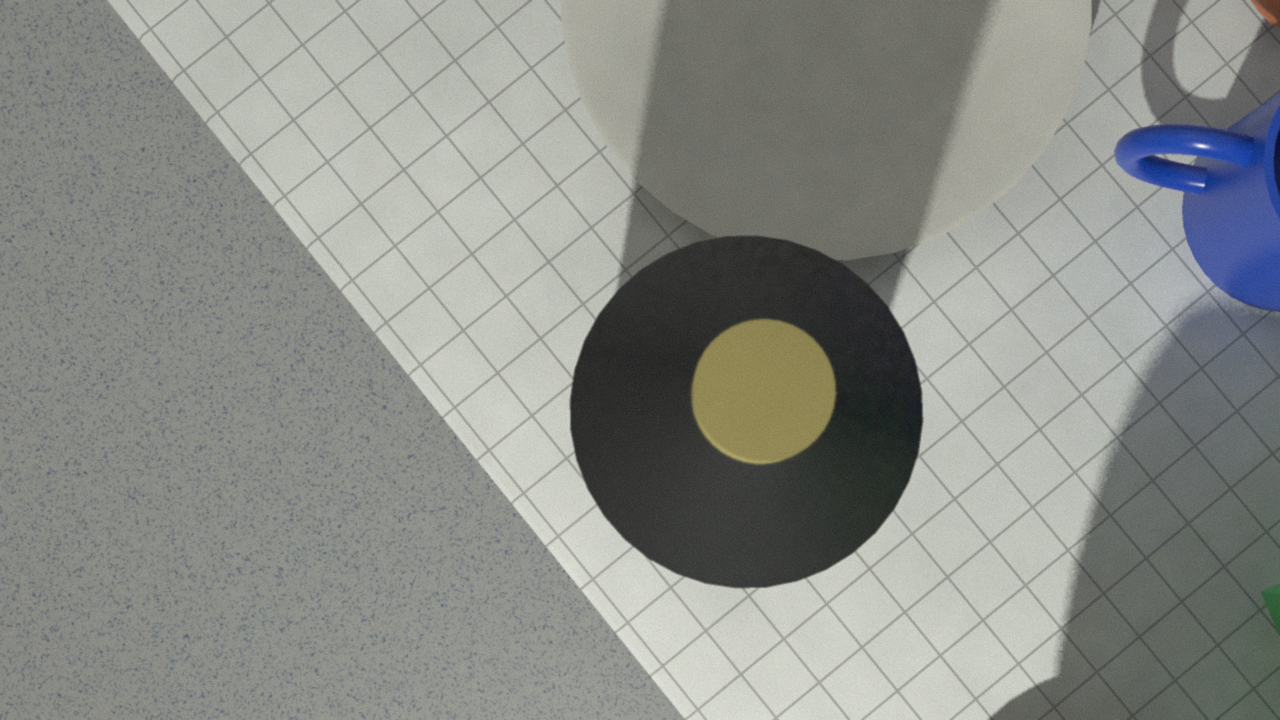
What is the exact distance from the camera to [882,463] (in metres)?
0.500

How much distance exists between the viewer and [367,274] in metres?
0.756

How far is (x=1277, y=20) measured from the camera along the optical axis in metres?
0.734

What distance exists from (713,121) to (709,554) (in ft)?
0.935

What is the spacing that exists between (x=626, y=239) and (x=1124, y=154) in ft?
0.585

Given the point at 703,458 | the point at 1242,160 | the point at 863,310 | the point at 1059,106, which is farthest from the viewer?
the point at 1059,106

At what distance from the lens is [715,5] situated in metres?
0.760

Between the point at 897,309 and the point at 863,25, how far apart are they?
0.104 m

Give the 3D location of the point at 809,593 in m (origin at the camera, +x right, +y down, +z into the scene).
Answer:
(0.061, 0.083, 0.747)

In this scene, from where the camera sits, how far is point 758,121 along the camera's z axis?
2.482 ft

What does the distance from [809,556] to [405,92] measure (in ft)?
1.047

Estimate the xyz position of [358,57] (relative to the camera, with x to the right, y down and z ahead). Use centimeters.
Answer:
(-10.3, -11.0, 76.3)

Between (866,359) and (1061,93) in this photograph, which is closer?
(866,359)

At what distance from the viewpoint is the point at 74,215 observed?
5.526 feet

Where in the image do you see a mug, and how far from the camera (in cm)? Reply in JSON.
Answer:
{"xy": [1222, 196], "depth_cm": 70.5}

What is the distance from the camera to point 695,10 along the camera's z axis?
0.760 meters

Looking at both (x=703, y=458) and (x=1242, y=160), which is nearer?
(x=703, y=458)

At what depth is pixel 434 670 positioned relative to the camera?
165.5cm
